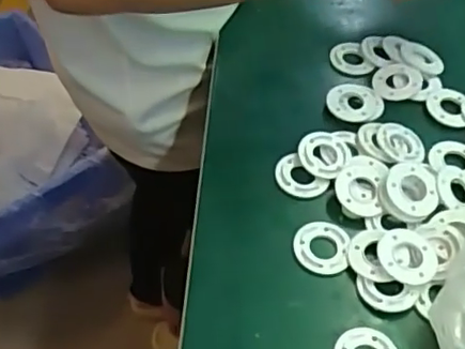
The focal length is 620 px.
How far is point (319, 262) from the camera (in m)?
0.466
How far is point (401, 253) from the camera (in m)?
0.448
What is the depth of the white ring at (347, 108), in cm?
56.4
